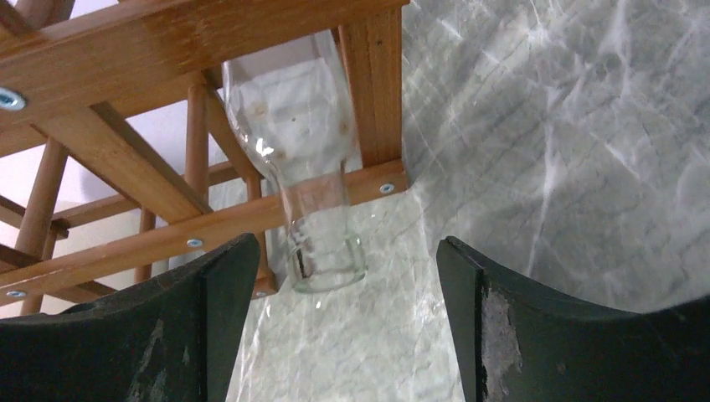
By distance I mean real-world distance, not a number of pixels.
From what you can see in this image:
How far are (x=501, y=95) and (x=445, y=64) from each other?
4.1 cm

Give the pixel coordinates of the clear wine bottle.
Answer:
[302,142]

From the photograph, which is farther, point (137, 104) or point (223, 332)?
point (137, 104)

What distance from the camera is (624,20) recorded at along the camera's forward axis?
122mm

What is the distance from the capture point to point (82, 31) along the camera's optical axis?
9.2 centimetres

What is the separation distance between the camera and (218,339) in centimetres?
10.9

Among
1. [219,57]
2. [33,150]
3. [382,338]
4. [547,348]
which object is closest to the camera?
[547,348]

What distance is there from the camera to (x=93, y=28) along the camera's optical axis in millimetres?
92

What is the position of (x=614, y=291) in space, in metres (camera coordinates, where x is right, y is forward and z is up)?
(0.078, 0.111, -0.028)

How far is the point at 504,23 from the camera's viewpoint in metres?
0.16

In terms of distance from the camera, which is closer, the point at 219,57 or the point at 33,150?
the point at 219,57

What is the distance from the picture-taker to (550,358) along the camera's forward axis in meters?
0.06

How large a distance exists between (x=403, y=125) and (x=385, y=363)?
0.12m

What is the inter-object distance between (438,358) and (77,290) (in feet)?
0.75

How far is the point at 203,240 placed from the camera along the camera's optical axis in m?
0.19

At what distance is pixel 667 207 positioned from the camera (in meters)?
0.10

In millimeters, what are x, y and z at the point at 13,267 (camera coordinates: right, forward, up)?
(-188, 194, -37)

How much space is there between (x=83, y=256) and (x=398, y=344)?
0.573 ft
